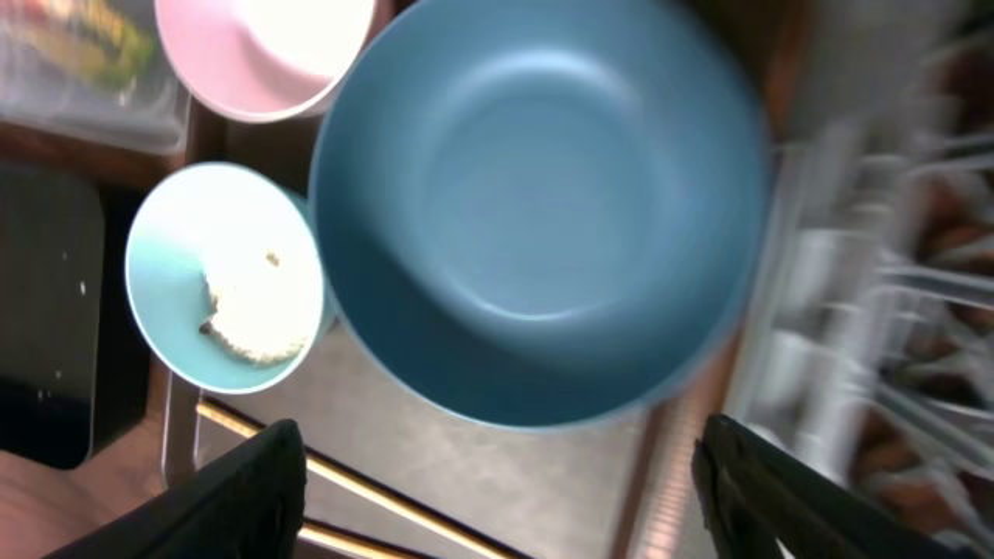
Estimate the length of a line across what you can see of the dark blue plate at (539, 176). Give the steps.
Physical span: about 19.9 cm
Opposite edges: (316, 213), (763, 213)
Span in pixels = 763 - 316 = 447 px
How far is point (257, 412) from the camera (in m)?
0.322
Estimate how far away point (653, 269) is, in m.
0.254
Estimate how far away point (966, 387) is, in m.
0.228
